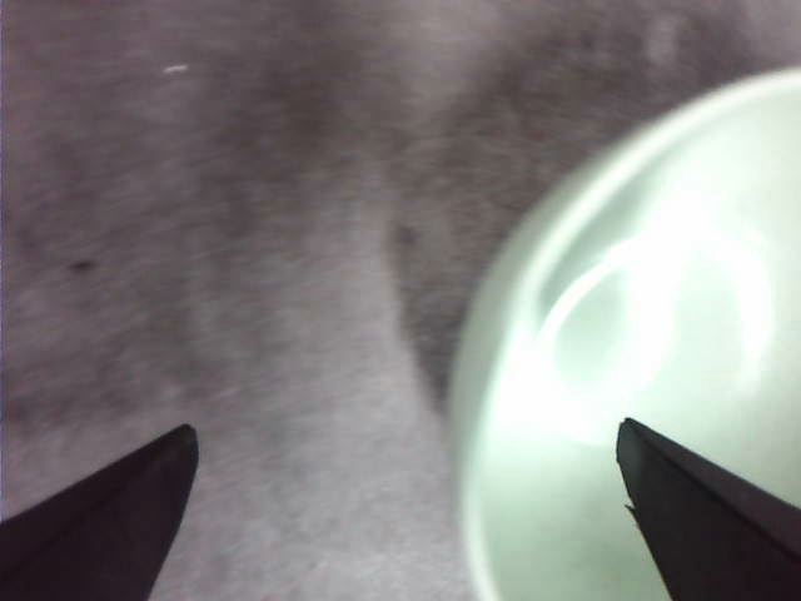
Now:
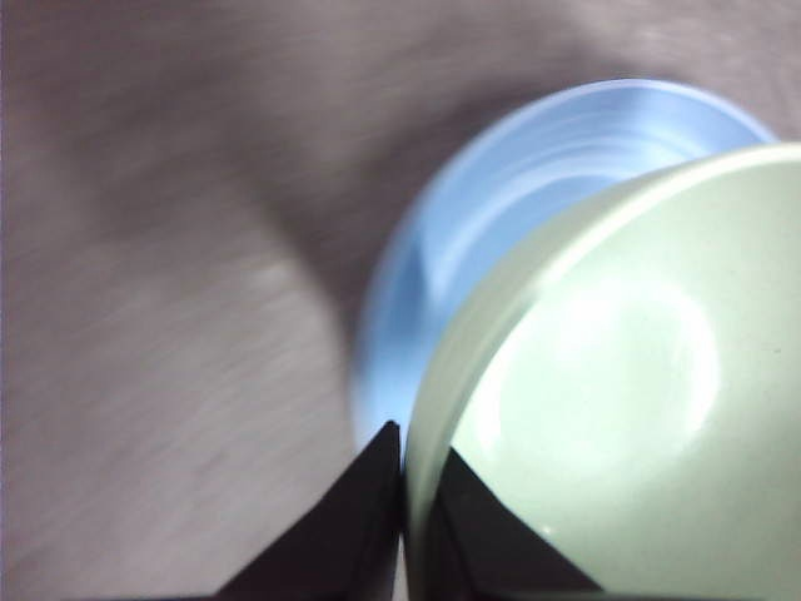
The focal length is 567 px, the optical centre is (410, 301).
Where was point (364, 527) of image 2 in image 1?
on the gripper
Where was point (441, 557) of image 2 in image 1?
on the gripper
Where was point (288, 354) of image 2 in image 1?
out of view
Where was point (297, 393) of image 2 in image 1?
out of view
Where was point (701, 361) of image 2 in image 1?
out of view
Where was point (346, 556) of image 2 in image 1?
on the gripper
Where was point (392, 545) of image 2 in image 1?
on the gripper
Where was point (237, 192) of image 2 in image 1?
out of view
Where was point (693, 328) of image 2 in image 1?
out of view
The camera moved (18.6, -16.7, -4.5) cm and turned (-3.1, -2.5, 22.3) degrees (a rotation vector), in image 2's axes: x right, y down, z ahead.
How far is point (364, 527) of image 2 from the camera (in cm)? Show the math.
Same point in image 1: it moves with the camera, so can't triangulate
Depth ≈ 8.0 cm
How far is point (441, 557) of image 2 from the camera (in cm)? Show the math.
Same point in image 1: it moves with the camera, so can't triangulate
Depth ≈ 8.7 cm
